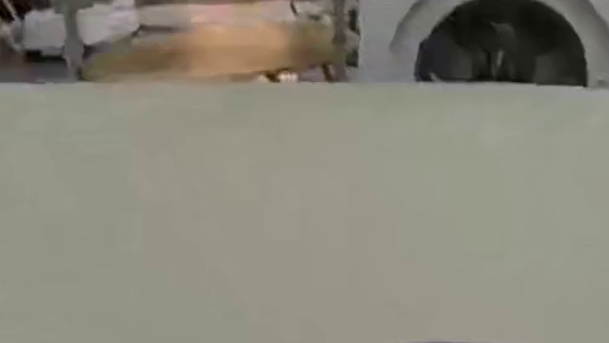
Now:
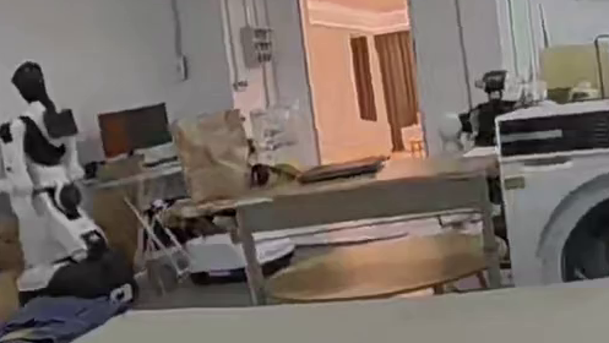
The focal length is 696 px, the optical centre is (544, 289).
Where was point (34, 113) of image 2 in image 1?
out of view
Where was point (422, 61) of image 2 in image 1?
out of view
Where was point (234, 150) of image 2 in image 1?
out of view
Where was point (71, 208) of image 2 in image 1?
out of view
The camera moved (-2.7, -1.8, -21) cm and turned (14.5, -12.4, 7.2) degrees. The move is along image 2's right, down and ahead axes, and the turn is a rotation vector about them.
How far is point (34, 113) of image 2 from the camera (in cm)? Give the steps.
Match in image 1: out of view, so can't triangulate
Estimated depth ≈ 322.5 cm
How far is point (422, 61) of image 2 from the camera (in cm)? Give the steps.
Match in image 1: out of view, so can't triangulate
Estimated depth ≈ 631.9 cm
